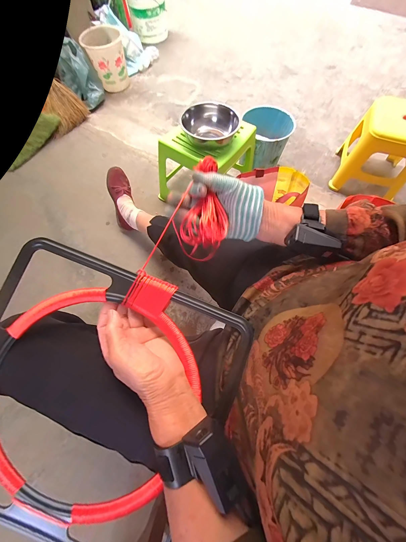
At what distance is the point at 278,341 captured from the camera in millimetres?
244

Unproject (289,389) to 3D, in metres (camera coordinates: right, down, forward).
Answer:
(0.072, 0.099, 0.190)

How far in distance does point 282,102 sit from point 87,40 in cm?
114.1

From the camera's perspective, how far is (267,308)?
279 mm

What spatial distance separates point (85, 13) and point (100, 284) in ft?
5.247

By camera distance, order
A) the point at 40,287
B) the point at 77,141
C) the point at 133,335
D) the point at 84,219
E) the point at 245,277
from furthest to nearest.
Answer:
the point at 77,141, the point at 84,219, the point at 40,287, the point at 245,277, the point at 133,335

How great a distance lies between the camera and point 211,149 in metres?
0.791

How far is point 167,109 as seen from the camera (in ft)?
4.333

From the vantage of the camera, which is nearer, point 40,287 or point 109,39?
point 40,287

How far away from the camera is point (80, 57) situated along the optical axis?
118.9 centimetres

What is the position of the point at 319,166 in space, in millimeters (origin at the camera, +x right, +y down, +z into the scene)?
(573, -514, 1116)

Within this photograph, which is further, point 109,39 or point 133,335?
point 109,39

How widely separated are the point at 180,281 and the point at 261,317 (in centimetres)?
63.9

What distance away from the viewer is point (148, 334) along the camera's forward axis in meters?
0.309

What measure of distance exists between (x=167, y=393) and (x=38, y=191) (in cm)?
122.4

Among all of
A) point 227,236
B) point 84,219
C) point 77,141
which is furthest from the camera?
point 77,141

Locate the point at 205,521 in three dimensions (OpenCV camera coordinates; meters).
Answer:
(0.002, 0.232, 0.211)

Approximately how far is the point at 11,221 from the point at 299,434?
1340 mm

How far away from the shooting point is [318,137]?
3.870ft

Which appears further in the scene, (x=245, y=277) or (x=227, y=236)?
(x=245, y=277)

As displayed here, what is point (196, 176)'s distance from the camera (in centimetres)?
32.5

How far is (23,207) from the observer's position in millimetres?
1050

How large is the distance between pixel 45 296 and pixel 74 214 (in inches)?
16.08
